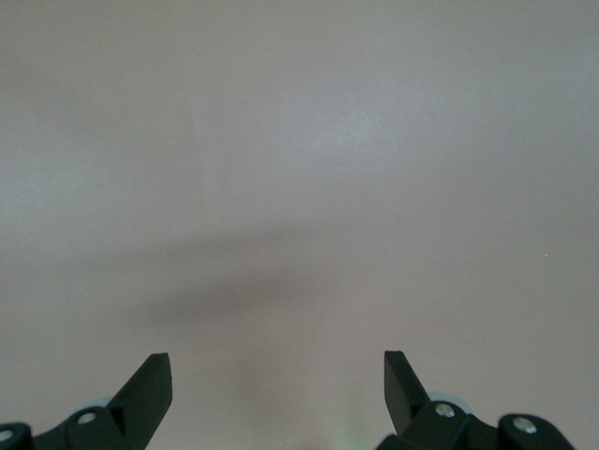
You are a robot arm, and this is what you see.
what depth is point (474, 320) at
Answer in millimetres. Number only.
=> 646
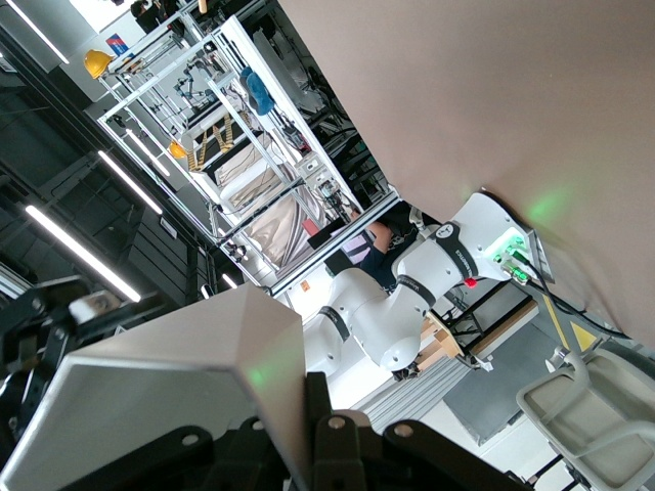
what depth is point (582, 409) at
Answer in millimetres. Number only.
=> 1510
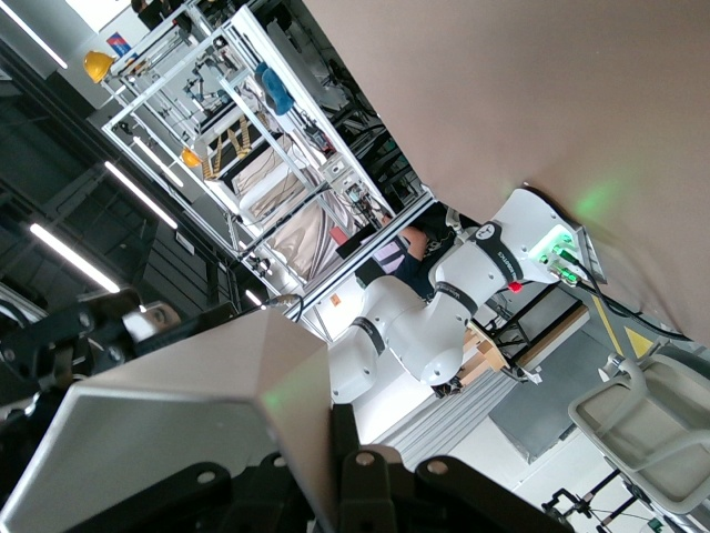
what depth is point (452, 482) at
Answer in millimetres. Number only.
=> 104
